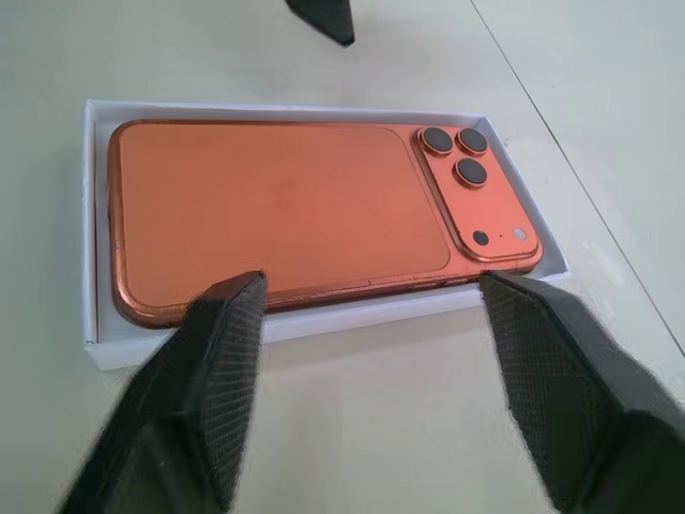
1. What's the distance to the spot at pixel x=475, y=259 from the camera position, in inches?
It's 6.7 inches away.
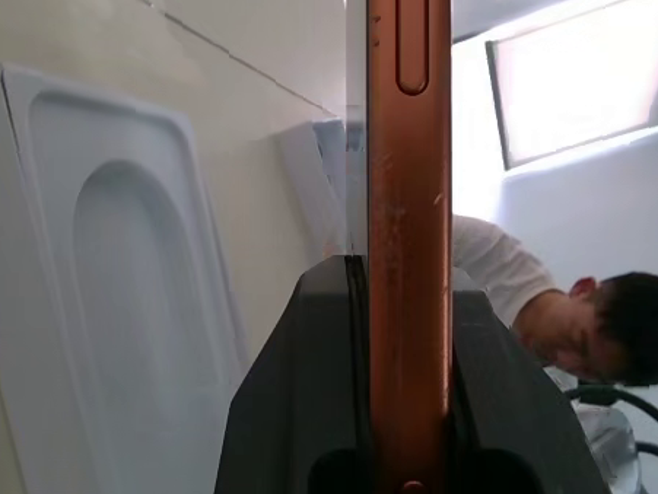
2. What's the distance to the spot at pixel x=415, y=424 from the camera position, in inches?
It's 2.5 inches away.
